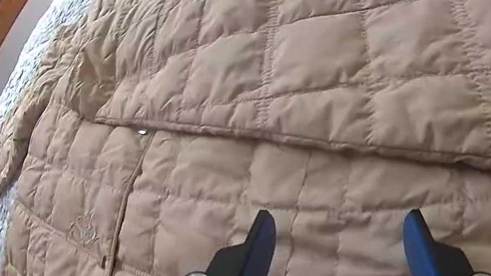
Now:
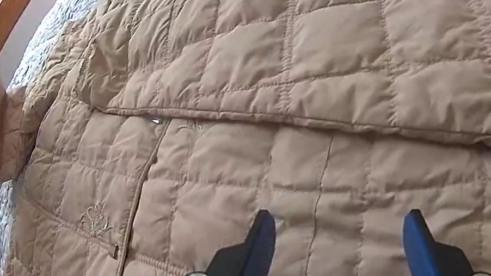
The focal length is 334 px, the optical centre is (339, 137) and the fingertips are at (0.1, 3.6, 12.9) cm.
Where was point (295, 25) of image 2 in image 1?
[276, 37]
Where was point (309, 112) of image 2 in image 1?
[287, 129]
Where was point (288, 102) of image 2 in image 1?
[266, 117]
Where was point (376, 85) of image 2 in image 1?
[354, 101]
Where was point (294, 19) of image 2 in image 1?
[275, 30]
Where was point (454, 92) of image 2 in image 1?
[435, 110]
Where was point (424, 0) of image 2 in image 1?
[407, 10]
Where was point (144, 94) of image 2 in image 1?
[130, 105]
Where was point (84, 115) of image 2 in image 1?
[73, 123]
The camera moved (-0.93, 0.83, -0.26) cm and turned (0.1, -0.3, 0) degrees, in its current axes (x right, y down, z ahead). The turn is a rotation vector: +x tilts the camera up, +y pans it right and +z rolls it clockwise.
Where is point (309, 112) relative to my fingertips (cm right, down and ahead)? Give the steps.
Same point in image 1: (287, 129)
Lens distortion: small
Without the rotation = (287, 129) rotated by (-0.1, 0.3, 0) degrees = (289, 130)
Parallax in x = 289 − 309 = -20 px
Pixels from centre = 289 − 339 = -50 px
Depth = (focal length × move right − pixels from centre × move ahead) / parallax = (334 × (-0.93) − (-50) × (-0.26)) / (-20) = (-310.62 − 13) / (-20) = -323.62 / (-20) = 16.2 cm
Right of the camera = (x − centre x) × depth / focal length = (309 − 339) × 16.2 / 334 = -1.5 cm
Down from the camera = (y − centre y) × depth / focal length = (112 − 137) × 16.2 / 334 = -1.2 cm
From the fingertips = (right, down, depth) − fingertips = (-1.5, -1.2, 16.2) − (0.1, 3.6, 12.9) = (-1.6, -4.8, 3.3) cm
If I closed now, would that point be between the fingertips? no
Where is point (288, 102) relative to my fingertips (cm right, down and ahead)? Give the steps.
Same point in image 1: (266, 117)
Lens distortion: small
Without the rotation = (266, 117) rotated by (-0.1, 0.3, 0) degrees = (268, 118)
Parallax in x = 268 − 288 = -20 px
Pixels from centre = 268 − 339 = -71 px
Depth = (focal length × move right − pixels from centre × move ahead) / parallax = (334 × (-0.93) − (-71) × (-0.26)) / (-20) = (-310.62 − 18.46) / (-20) = -329.08 / (-20) = 16.5 cm
Right of the camera = (x − centre x) × depth / focal length = (288 − 339) × 16.5 / 334 = -2.5 cm
Down from the camera = (y − centre y) × depth / focal length = (102 − 137) × 16.5 / 334 = -1.7 cm
From the fingertips = (right, down, depth) − fingertips = (-2.5, -1.7, 16.5) − (0.1, 3.6, 12.9) = (-2.6, -5.3, 3.6) cm
If I closed now, would that point be between the fingertips? no
